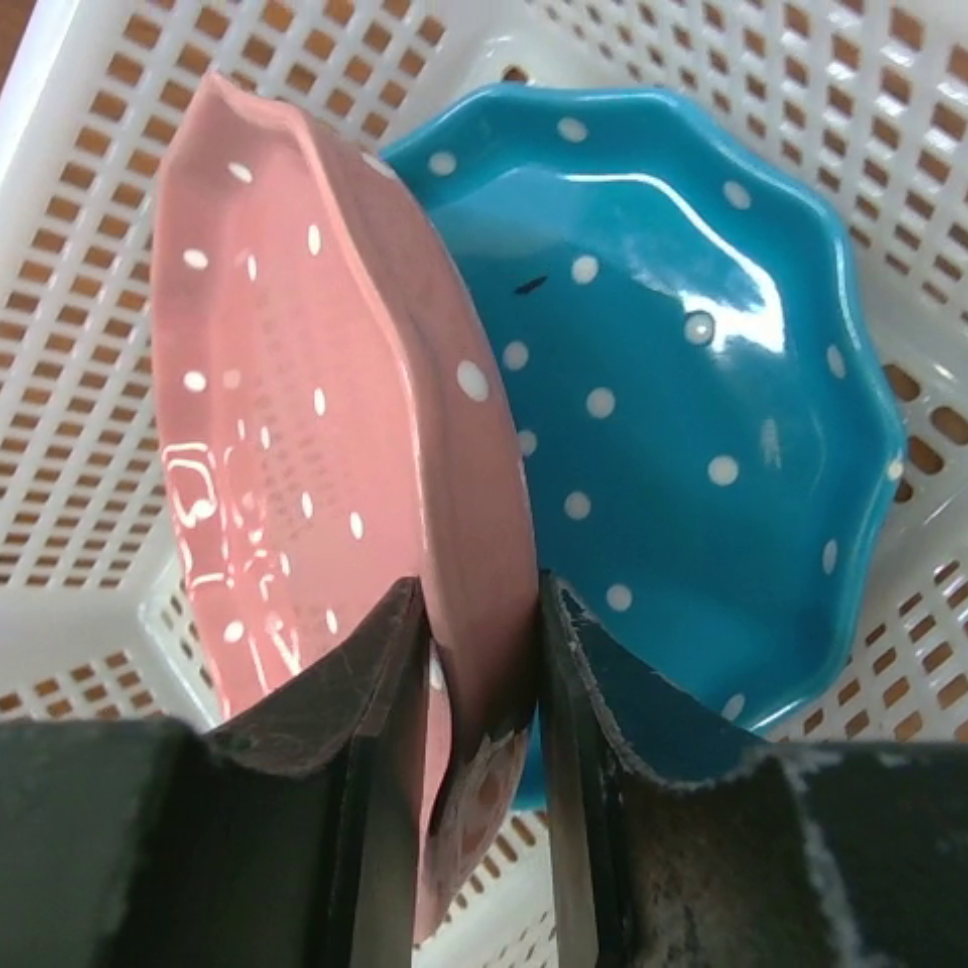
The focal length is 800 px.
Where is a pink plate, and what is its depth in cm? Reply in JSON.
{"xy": [343, 458], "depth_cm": 18.9}
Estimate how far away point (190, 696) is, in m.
0.323
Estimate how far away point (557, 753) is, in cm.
10.8
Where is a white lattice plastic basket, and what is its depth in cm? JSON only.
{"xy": [7, 583], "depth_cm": 29.4}
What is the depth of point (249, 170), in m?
0.194
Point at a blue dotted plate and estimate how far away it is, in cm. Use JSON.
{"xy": [662, 283], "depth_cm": 20.0}
